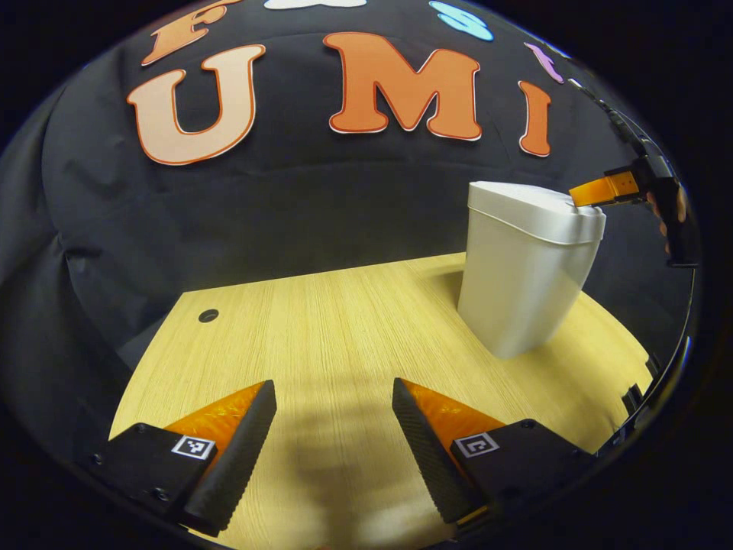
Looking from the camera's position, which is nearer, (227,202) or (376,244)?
(227,202)

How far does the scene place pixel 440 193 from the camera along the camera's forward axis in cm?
52.8

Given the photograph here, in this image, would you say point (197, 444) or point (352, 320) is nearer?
point (197, 444)

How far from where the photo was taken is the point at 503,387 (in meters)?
0.30

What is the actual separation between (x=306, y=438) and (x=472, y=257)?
40.8 cm

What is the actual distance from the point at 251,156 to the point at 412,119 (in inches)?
12.89

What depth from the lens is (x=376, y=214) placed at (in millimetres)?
521

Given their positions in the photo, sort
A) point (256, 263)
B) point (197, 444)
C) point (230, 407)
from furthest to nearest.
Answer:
1. point (256, 263)
2. point (230, 407)
3. point (197, 444)

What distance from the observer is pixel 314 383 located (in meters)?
0.33

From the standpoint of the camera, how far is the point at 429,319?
460 mm

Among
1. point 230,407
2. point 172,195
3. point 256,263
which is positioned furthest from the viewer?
point 256,263

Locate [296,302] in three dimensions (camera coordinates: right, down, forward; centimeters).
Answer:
(-14.9, 6.8, 50.4)

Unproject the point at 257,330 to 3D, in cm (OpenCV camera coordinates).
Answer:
(-20.8, 12.2, 42.8)

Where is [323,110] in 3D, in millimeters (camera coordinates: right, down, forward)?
(-65, -346, 350)

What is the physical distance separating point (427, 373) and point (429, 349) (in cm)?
5.5

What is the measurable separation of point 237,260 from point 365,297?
303 mm

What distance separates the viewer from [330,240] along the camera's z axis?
529 mm

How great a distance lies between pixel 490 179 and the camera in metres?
0.48

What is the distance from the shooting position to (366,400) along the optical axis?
0.30 meters

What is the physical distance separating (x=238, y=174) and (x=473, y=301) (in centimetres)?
51.2

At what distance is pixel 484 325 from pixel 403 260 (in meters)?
0.30

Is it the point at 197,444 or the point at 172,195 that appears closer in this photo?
the point at 197,444

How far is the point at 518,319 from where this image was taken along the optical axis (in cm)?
30.6
